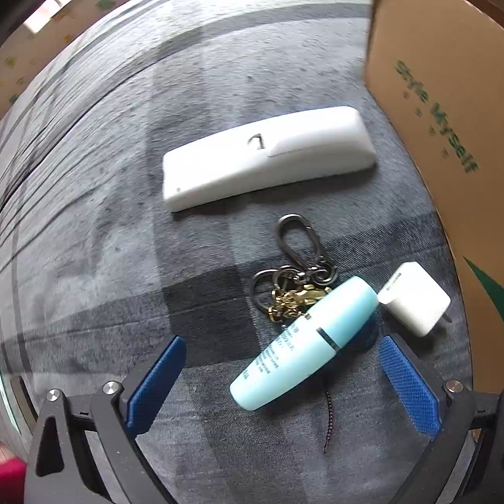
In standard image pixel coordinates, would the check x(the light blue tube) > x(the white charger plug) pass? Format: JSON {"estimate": "no"}
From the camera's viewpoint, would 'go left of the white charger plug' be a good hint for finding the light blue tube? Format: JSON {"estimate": "yes"}
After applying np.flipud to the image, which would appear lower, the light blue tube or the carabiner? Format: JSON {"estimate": "the carabiner"}
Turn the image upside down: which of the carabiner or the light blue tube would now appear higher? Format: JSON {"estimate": "the light blue tube"}
